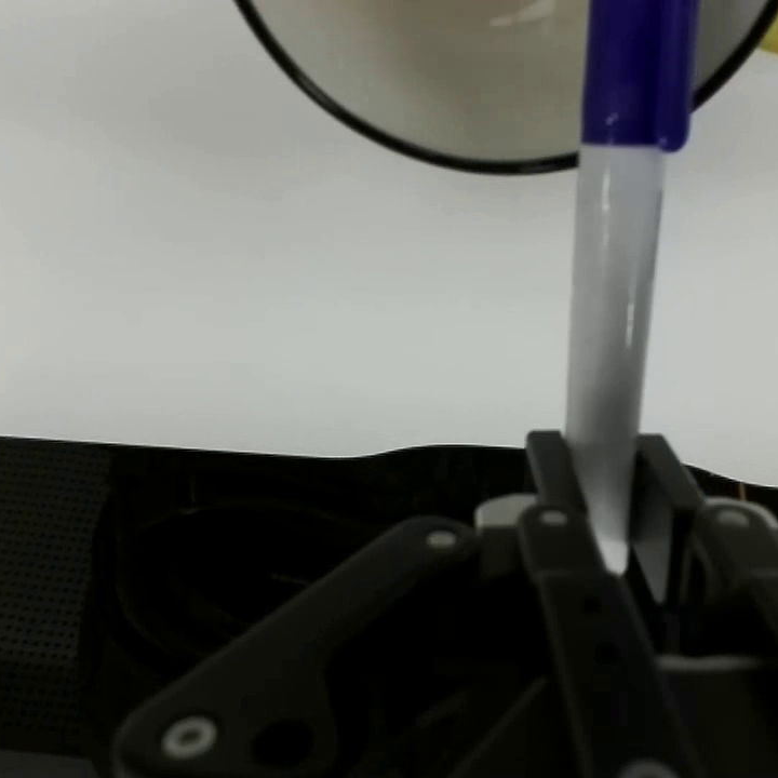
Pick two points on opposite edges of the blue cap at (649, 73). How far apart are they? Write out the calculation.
Physical size ≈ 1.8 cm
Opposite edges: (586, 69), (691, 76)
Apparent size = √((691 − 586)² + (76 − 69)²) = 105 px
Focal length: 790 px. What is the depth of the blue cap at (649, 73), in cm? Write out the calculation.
Distance from the camera = focal length × physical size / apparent size = 790 × 1.8 / 105 = 13.5 cm
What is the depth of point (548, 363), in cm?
38.8
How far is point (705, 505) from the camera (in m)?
0.135
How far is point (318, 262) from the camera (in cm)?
33.8
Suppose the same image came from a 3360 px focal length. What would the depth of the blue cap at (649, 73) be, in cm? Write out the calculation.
Distance from the camera = focal length × physical size / apparent size = 3360 × 1.8 / 105 = 57.6 cm
